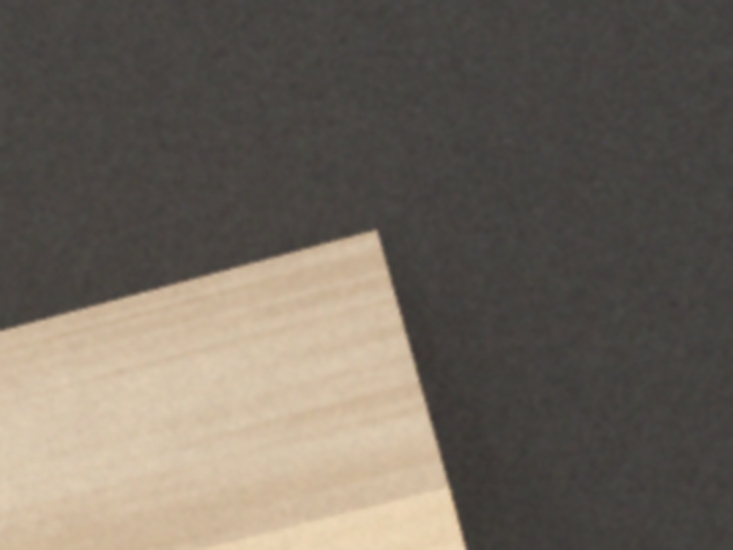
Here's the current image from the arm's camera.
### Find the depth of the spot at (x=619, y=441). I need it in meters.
0.148

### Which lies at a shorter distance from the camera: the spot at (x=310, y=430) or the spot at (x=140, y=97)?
spot at (x=310, y=430)

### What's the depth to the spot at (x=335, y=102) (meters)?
0.134

